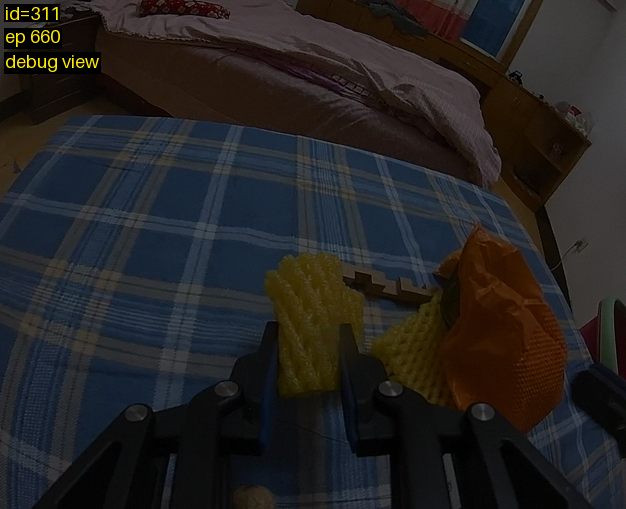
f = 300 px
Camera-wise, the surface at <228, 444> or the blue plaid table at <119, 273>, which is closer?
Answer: The surface at <228, 444>
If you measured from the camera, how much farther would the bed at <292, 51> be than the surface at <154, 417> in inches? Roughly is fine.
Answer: 27 in
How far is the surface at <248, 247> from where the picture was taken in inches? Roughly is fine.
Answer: 7 in
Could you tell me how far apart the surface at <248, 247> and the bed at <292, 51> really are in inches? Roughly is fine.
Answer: 33 in
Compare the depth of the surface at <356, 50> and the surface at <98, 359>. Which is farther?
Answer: The surface at <356, 50>
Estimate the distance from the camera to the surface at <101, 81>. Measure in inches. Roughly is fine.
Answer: 44 in
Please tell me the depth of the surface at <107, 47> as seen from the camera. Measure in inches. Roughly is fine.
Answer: 37 in
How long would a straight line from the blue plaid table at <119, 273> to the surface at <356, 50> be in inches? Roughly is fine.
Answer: 54 in
